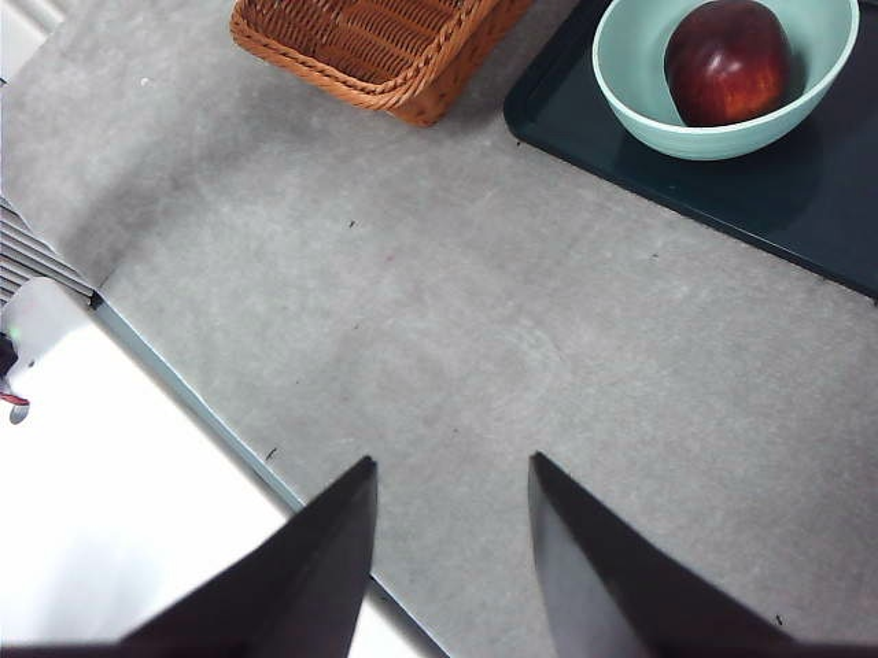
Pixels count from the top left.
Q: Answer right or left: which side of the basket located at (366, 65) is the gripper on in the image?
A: Right
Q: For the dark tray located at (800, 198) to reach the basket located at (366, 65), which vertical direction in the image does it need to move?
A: Up
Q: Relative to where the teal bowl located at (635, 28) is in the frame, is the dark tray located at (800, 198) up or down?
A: Down
